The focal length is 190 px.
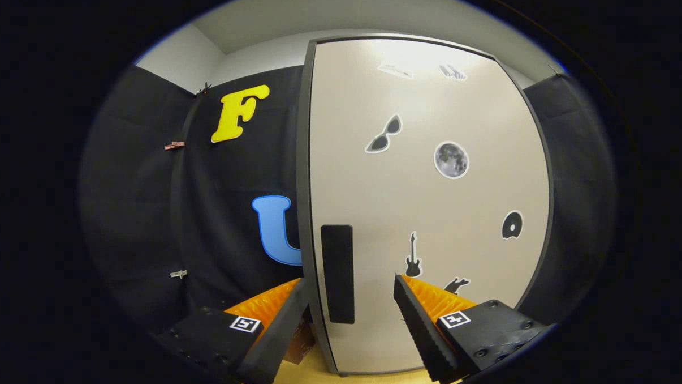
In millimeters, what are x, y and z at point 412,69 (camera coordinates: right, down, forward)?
(90, -186, 179)

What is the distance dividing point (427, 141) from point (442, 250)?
0.137 m

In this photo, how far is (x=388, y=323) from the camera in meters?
0.174

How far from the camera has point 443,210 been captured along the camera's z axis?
17.2 cm

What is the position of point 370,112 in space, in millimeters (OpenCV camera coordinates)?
(31, -100, 185)

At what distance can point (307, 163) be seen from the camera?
0.190 m

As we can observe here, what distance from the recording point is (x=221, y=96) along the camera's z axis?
2.140ft

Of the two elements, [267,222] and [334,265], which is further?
[267,222]

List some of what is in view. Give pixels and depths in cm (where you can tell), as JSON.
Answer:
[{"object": "moon", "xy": [451, 159], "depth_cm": 17.2}, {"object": "guitar", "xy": [411, 259], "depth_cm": 17.5}, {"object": "wooden counter", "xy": [344, 383]}, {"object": "cabinet door", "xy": [429, 204], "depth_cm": 17.4}]

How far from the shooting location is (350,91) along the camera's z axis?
18.8cm

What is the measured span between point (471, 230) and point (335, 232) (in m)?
0.153

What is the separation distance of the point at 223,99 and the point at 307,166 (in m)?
0.855

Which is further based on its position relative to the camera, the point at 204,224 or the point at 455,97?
the point at 204,224

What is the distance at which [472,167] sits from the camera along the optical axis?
168 mm

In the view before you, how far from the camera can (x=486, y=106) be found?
16.5 centimetres

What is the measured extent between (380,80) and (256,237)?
666 mm

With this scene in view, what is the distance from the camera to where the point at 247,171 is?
0.633 m
